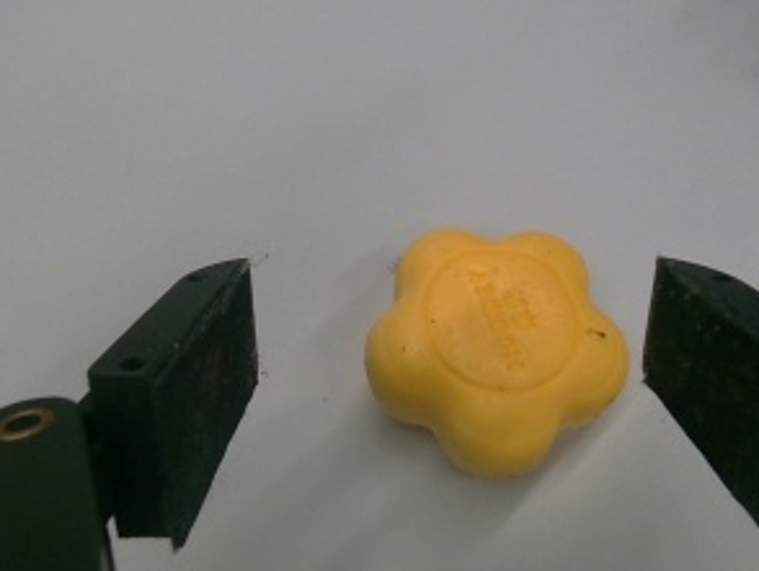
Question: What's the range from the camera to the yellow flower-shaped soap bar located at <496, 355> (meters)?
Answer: Roughly 0.131 m.

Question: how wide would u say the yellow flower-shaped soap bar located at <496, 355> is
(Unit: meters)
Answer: That'd be about 0.059 m.

